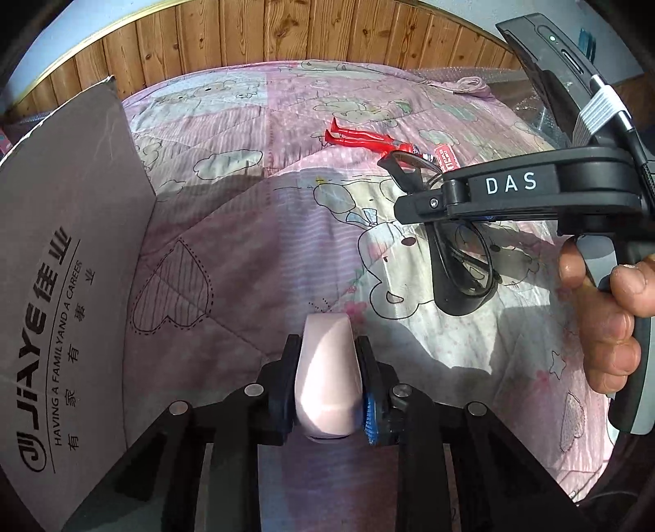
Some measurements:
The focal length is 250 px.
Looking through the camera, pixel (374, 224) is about 0.178 metres away.
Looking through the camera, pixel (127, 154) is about 0.117 metres away.
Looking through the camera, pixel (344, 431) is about 0.071 metres away.
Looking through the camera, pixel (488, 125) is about 0.364 metres away.
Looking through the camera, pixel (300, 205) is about 0.180 metres away.
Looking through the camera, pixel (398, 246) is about 0.169 metres away.
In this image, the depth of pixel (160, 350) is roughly 0.117 metres.
